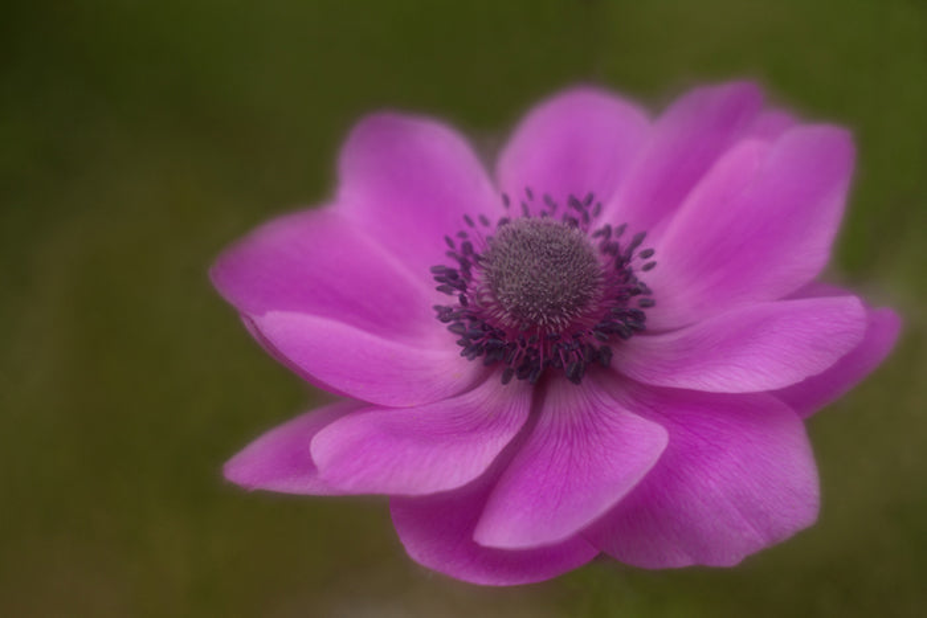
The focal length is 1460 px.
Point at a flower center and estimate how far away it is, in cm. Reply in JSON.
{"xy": [543, 289], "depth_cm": 16.5}
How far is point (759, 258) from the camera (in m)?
0.165
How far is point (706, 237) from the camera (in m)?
0.171
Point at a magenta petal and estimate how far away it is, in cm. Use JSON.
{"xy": [747, 347], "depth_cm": 15.2}
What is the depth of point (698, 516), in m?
0.142
